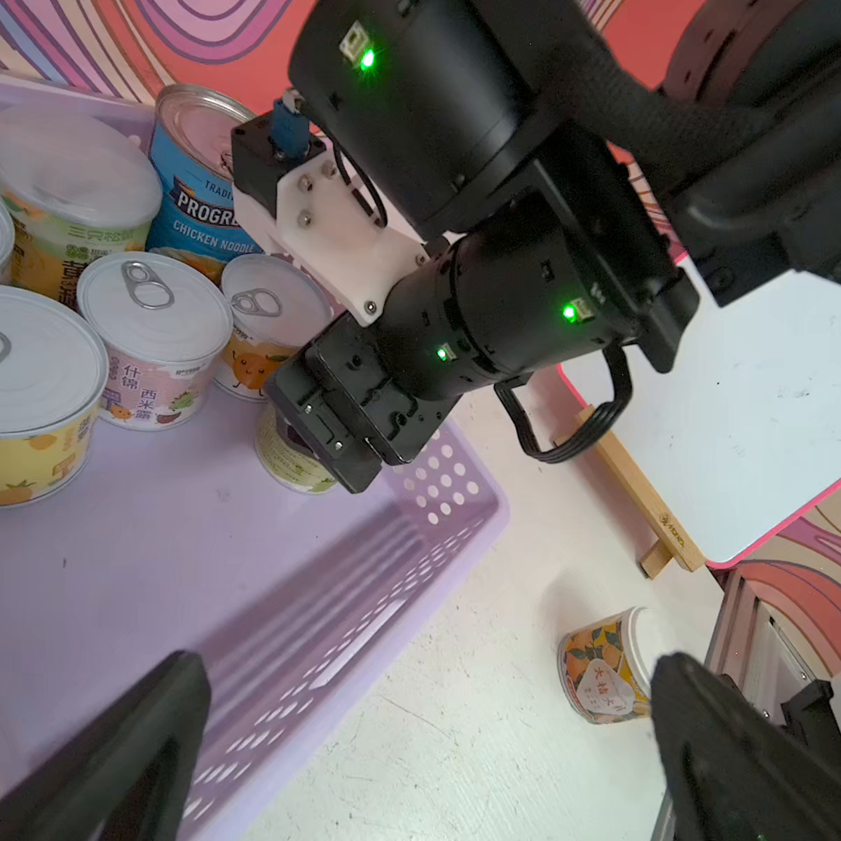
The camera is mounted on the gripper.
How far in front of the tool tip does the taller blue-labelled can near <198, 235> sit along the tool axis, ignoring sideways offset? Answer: 0.241 m
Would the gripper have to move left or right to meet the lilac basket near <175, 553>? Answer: left
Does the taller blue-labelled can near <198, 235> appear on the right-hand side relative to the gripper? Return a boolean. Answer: false
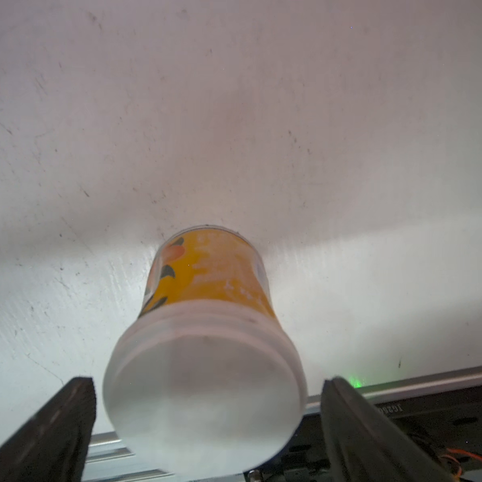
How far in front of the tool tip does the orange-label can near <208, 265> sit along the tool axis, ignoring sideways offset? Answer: 0.027 m
